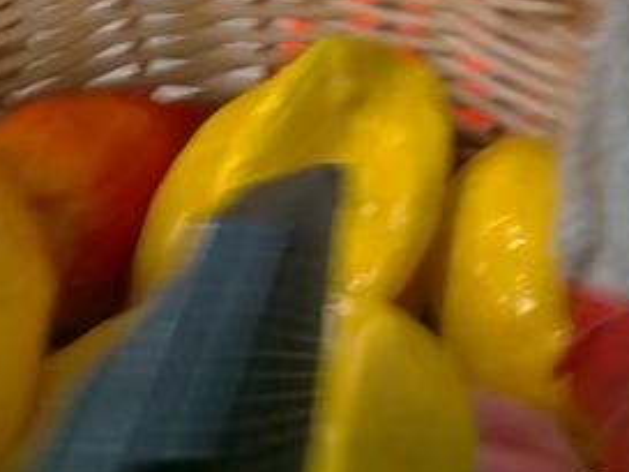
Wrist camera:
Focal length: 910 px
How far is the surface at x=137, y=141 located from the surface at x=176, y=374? 0.167 m
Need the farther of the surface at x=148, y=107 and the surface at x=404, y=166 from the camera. the surface at x=148, y=107
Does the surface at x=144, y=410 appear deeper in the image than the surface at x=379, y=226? no
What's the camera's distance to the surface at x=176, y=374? 0.068 m
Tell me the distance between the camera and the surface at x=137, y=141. 0.228 m
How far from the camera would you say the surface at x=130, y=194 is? 0.222 m
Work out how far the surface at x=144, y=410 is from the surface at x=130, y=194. 0.161 m
